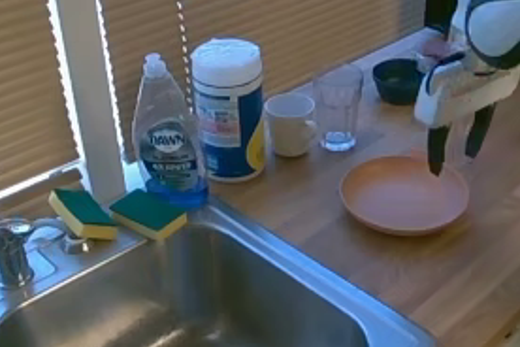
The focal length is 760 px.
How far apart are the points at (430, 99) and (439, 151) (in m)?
0.105
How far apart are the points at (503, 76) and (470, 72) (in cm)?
9.4
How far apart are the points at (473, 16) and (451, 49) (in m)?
0.147
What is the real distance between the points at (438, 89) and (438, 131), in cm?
8.5
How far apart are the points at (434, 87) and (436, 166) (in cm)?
14.9
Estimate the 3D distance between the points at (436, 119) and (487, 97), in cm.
11.3
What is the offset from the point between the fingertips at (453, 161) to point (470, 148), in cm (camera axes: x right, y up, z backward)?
3.0, 1.9, -1.9
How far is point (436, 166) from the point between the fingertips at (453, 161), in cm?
5.2
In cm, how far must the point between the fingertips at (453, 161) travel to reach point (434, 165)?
5.2
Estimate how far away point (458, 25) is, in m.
0.995
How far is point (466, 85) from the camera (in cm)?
102.8
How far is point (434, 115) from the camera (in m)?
1.002
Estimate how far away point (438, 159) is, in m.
1.078
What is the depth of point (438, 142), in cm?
106.2
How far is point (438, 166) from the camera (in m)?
1.086
